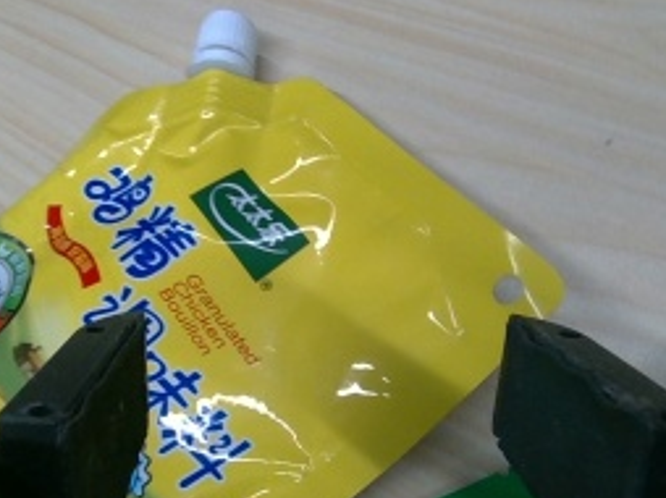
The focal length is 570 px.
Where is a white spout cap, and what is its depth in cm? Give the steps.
Location: (226, 38)
Edge pixels: (194, 41), (256, 44)
Size in the image = sqrt((256 - 194)**2 + (44 - 41)**2) = 62 px
True size ~ 2.0 cm
Distance = focal length * true size / size in the image = 570 * 2.0 / 62 = 18.4 cm
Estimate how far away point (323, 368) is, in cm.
14.5
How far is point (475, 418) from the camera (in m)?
0.14
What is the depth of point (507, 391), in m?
0.09
